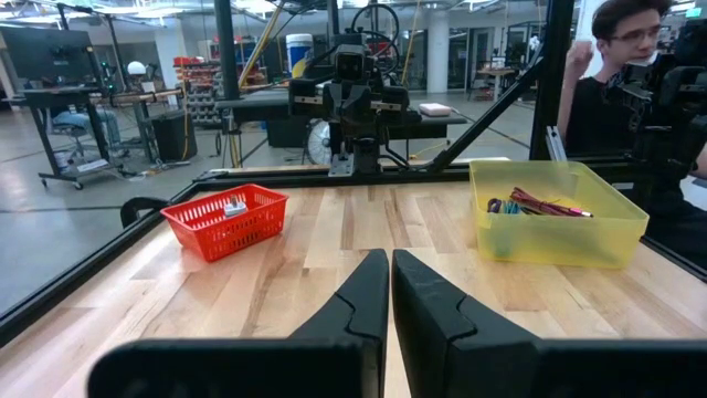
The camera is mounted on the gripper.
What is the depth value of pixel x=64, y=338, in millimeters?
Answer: 347 millimeters
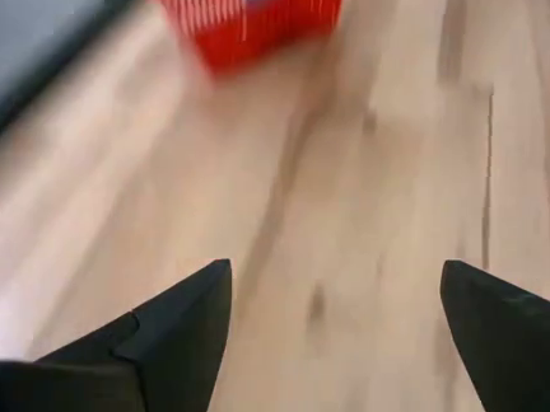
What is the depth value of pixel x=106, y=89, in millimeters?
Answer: 391 millimeters
